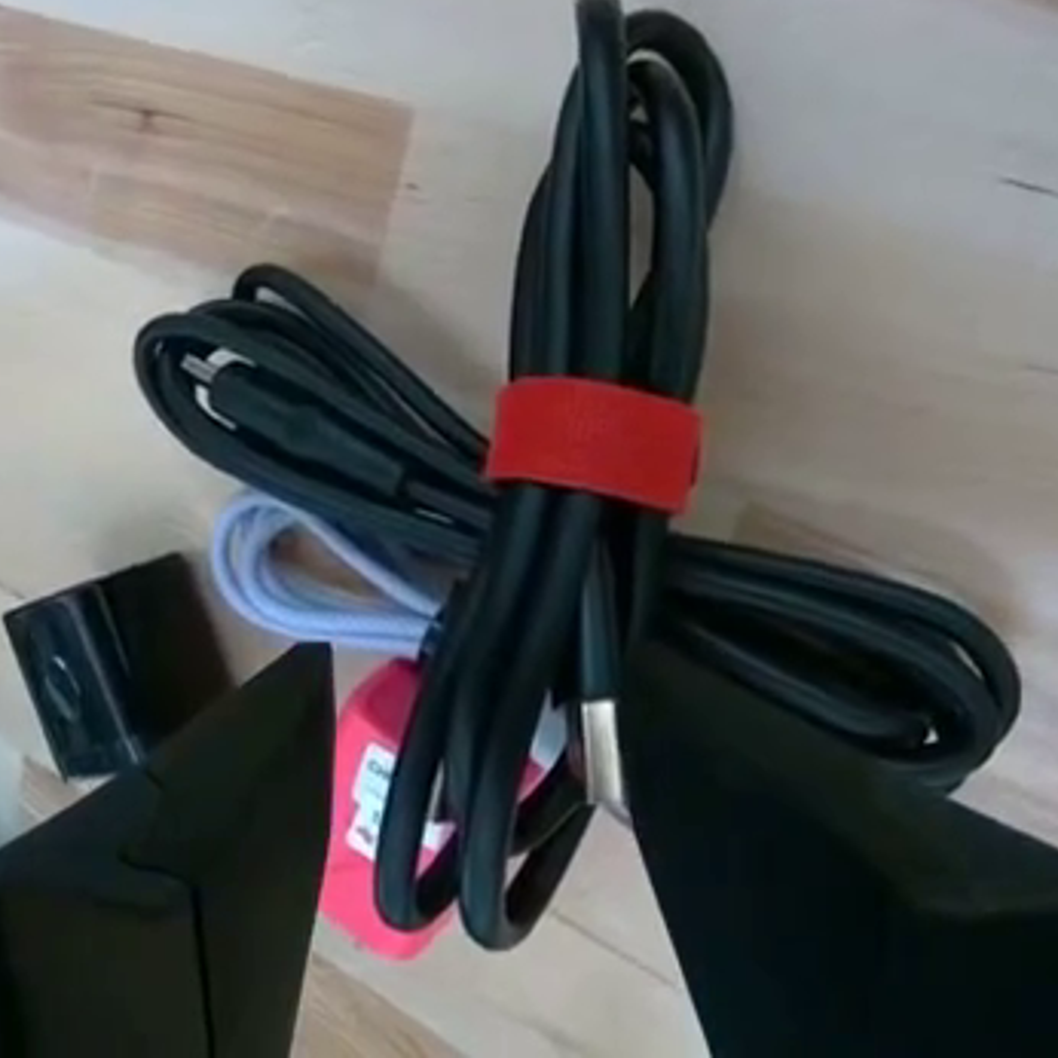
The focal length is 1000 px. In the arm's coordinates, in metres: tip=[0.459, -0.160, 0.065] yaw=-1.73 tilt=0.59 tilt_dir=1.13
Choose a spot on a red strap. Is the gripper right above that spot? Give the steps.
Red strap: pixel (591, 441)
Where the gripper would land: (536, 655)
Offset right in the picture ≈ 0.004 m
Offset up in the picture ≈ 0.026 m
Picture right, in the arm's axes = (cos(yaw), sin(yaw)) = (cos(-1.73), sin(-1.73)) = (-0.159, -0.987)
Picture up, in the arm's axes = (-sin(yaw), cos(yaw)) = (0.987, -0.159)
Move = offset right × picture right + offset up × picture up = 0.004 × (-0.159, -0.987) + 0.026 × (0.987, -0.159) = (0.025, -0.008) m
Target = tip + move = (0.459, -0.160) + (0.025, -0.008) = (0.484, -0.168) m
Length of the move = √(0.025² + (-0.008)²) = 0.026 m
Lined up (within 0.02 m)? 0.026 ≥ 0.02, so no
